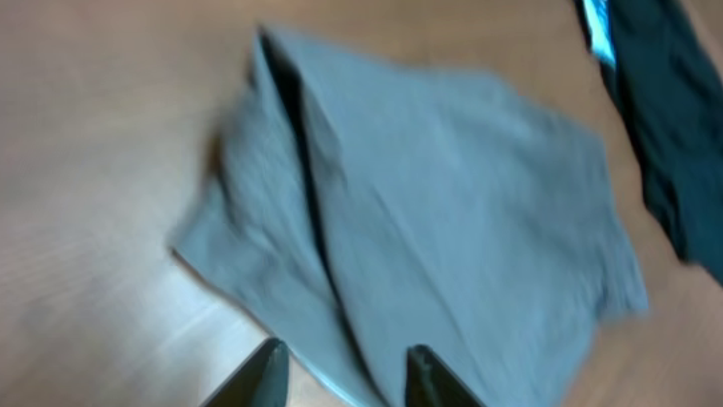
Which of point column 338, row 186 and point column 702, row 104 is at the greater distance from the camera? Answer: point column 702, row 104
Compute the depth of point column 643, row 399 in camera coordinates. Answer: 17.1 inches
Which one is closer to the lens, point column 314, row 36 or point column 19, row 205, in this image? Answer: point column 19, row 205
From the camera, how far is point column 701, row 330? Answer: 20.0 inches
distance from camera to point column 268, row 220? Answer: 10.4 inches
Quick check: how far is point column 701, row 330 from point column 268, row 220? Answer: 20.9 inches
